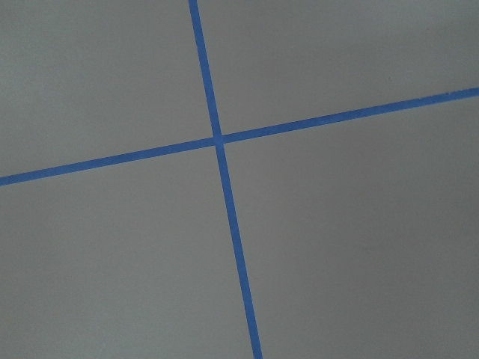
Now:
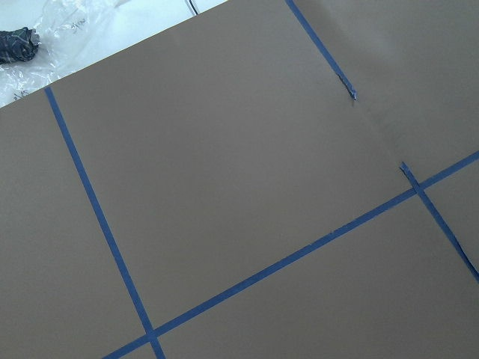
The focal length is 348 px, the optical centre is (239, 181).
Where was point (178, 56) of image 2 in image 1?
out of view
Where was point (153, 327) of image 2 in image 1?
[222, 133]
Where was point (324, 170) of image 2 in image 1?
[466, 20]
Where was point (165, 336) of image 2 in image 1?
[232, 145]
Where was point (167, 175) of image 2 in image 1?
out of view
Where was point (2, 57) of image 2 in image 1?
out of view
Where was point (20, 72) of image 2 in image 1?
out of view
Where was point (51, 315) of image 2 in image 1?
[116, 88]
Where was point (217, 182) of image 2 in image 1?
out of view
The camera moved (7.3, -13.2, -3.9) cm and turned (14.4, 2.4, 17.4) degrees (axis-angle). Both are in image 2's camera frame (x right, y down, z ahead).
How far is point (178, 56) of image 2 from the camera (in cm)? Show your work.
Match in image 1: out of view, so can't triangulate
Estimated depth ~ 54.1 cm
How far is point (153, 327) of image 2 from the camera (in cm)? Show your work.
Match in image 1: (222, 133)
Lens distortion: small
Corrected for the turn = (222, 133) rotated by (-14.4, -2.4, -17.4) degrees = (207, 229)
Disparity in y = 229 - 327 = -98 px
Pixels from centre = 229 - 181 = 48 px
Depth = (focal length * move down - pixels from centre * move ahead) / disparity = (348 * (-13.2) - 48 * (-3.9)) / (-98) = (-4593.6 - (-187.2)) / (-98) = -4406.4 / (-98) = 45.0 cm
